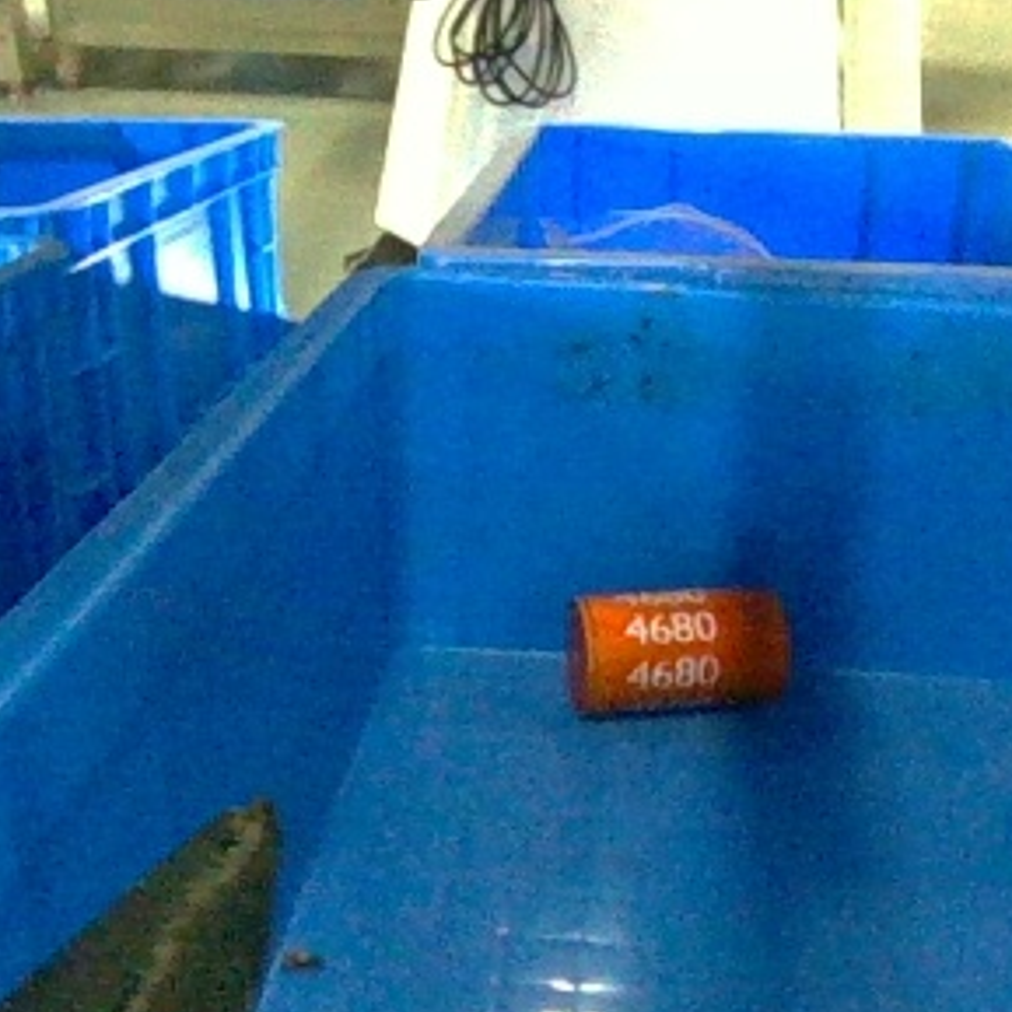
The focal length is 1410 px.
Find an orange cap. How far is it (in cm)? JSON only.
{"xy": [681, 649], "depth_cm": 52.7}
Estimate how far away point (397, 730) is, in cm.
52.0
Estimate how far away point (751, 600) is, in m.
0.542
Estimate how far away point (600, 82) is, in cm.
127.4
